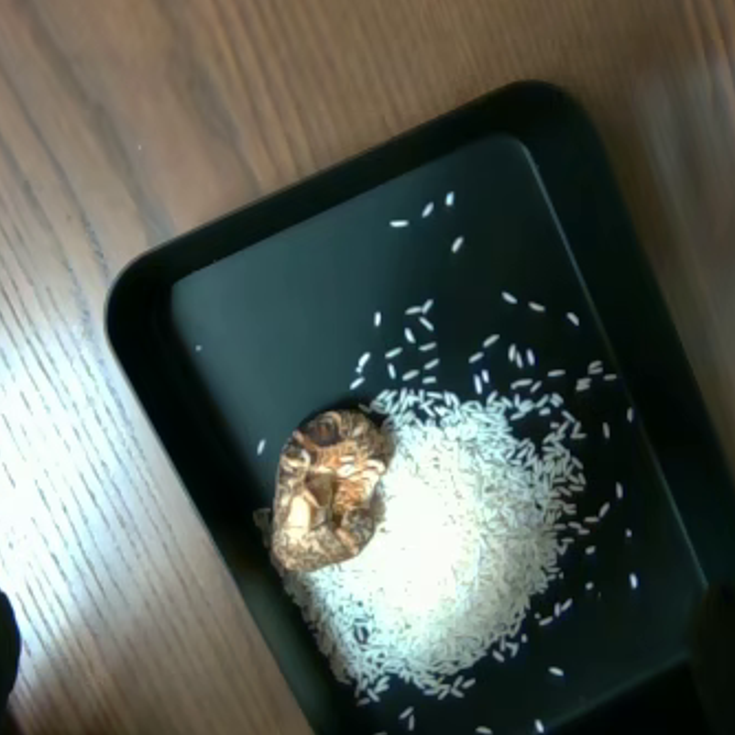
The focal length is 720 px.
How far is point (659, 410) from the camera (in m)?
0.30
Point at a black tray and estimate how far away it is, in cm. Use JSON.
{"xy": [245, 306], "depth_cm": 28.5}
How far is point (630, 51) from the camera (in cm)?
29.5
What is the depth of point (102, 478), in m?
0.29
